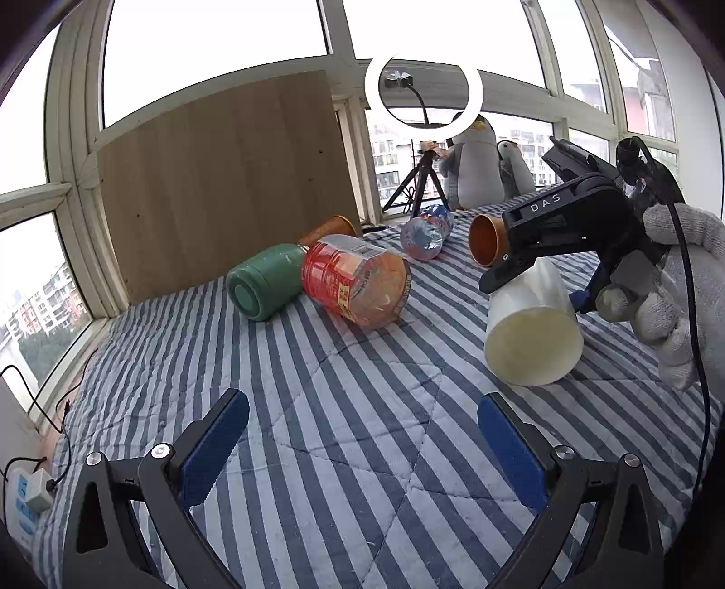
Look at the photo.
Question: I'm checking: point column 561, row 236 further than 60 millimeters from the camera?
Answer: yep

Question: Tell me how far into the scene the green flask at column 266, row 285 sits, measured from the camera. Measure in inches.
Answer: 12.4 inches.

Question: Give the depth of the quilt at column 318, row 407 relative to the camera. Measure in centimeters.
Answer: It's about 20.5 centimeters away.

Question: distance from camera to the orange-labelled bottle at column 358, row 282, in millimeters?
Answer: 249 millimeters or so.

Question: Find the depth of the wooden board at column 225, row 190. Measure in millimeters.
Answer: About 479 millimeters.

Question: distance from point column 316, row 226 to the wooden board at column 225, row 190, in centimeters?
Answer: Roughly 21.0 centimeters.

